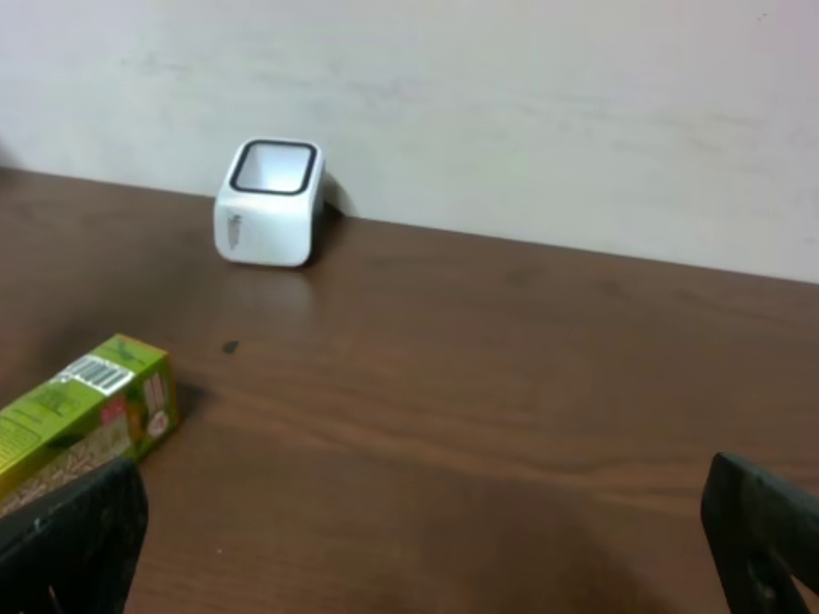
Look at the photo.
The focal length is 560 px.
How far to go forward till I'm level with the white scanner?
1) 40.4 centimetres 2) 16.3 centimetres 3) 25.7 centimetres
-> 1
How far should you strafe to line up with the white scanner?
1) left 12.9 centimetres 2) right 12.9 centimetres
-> 1
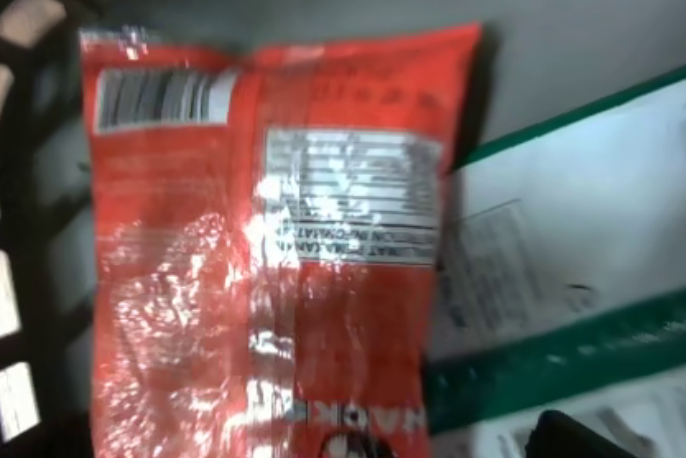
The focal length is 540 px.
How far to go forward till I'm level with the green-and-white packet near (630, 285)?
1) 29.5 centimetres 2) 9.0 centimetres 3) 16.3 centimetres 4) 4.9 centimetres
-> 4
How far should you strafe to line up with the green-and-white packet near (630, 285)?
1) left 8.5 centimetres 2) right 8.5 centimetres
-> 2
